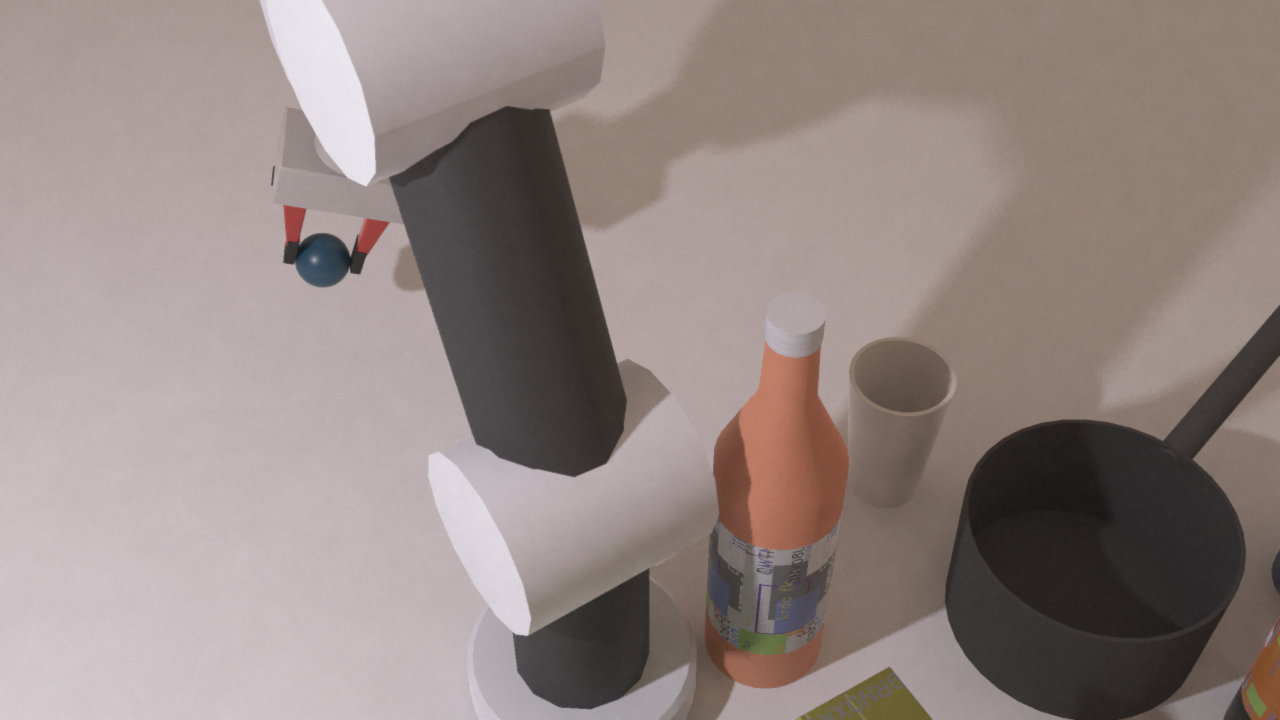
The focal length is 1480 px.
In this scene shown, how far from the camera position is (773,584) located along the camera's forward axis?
85.5 cm

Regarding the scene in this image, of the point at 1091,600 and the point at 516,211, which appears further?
the point at 1091,600

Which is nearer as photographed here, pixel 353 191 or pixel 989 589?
pixel 989 589

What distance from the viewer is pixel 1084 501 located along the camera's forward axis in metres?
1.019

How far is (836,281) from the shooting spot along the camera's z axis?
3.915ft

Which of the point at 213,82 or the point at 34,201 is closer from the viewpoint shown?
the point at 34,201

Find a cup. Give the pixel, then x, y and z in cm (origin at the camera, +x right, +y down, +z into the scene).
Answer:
[890,435], at (16.4, 4.9, 96.8)

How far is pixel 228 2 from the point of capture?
146.8 cm

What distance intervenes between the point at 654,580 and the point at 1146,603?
32.7 centimetres

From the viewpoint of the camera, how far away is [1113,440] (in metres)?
0.971

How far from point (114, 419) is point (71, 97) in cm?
41.4

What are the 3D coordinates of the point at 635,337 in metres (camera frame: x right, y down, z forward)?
(-0.004, -0.018, 1.151)

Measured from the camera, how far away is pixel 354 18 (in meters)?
0.618

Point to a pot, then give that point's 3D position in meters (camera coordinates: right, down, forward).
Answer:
(1100,555), at (0.313, 0.133, 1.004)

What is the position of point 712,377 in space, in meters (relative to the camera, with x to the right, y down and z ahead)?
(0.055, 0.013, 1.122)

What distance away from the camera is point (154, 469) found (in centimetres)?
106.4

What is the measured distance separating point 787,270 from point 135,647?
0.571 m

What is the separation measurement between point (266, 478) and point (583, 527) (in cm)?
38.9

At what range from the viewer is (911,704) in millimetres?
757
